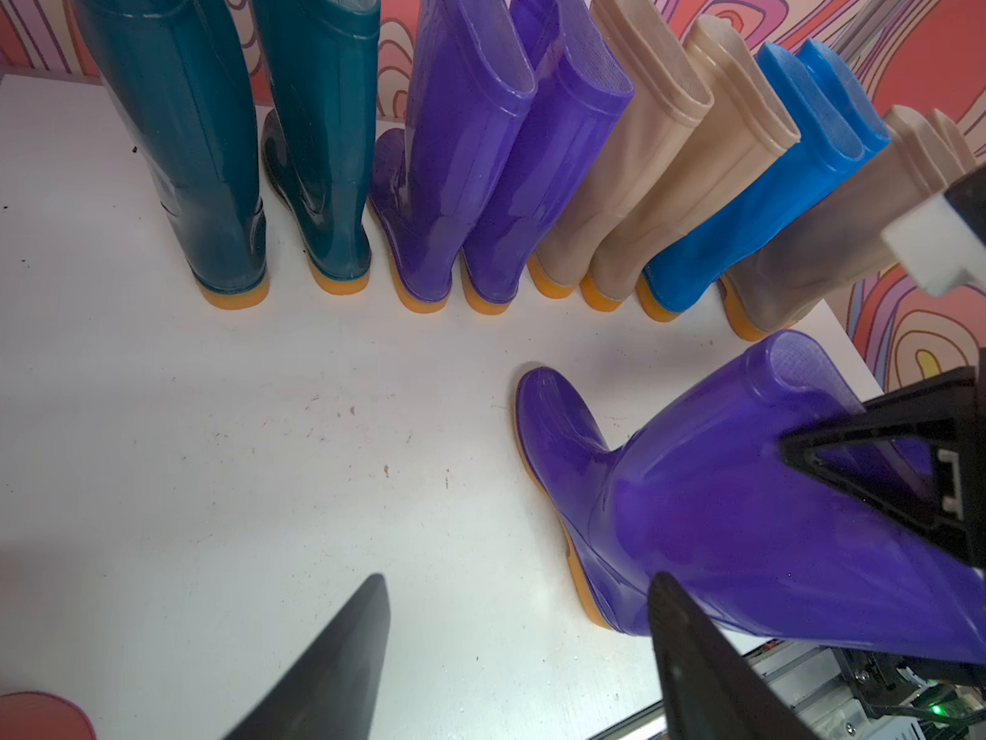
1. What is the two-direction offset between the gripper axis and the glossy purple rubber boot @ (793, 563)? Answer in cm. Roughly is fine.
right 15 cm and down 10 cm
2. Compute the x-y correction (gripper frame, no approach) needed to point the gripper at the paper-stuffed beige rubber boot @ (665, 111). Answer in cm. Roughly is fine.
right 12 cm and up 11 cm
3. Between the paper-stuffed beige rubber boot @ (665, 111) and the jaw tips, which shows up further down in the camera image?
the jaw tips
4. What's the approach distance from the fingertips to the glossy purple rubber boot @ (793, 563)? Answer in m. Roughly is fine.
0.09 m
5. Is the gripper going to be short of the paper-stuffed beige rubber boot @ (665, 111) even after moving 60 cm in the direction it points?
no
